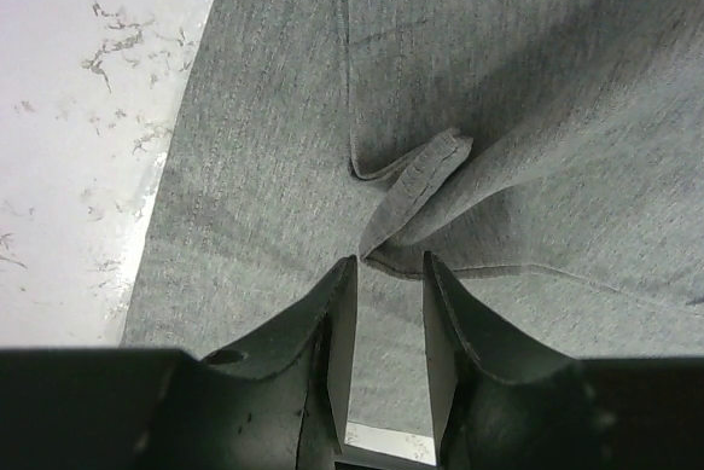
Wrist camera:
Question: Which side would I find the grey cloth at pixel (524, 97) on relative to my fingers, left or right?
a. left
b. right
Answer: b

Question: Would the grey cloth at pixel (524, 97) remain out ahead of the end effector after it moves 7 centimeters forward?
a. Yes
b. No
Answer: b

